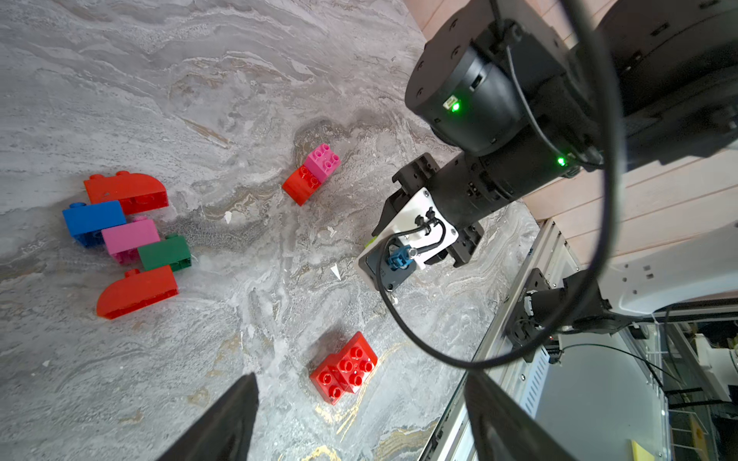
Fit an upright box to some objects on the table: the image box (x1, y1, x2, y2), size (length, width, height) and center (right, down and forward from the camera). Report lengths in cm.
blue toy brick: [63, 201, 126, 247]; [3.1, 2.5, 3.1]; [-21.1, -0.6, 19.8] cm
pink toy brick: [102, 217, 160, 264]; [3.2, 2.2, 3.1]; [-19.0, 0.9, 20.6] cm
green toy brick: [138, 234, 191, 271]; [3.1, 2.2, 3.2]; [-17.0, 2.2, 21.3] cm
red toy brick: [84, 171, 168, 215]; [4.9, 2.5, 3.0]; [-20.2, -2.7, 21.4] cm
red toy brick: [309, 354, 343, 405]; [4.0, 2.2, 2.1]; [-4.4, 14.0, 25.2] cm
red toy brick: [282, 165, 322, 206]; [3.1, 3.0, 2.3]; [-8.2, -4.9, 30.9] cm
pink toy brick: [304, 144, 341, 183]; [3.4, 3.1, 4.1]; [-6.1, -7.2, 32.1] cm

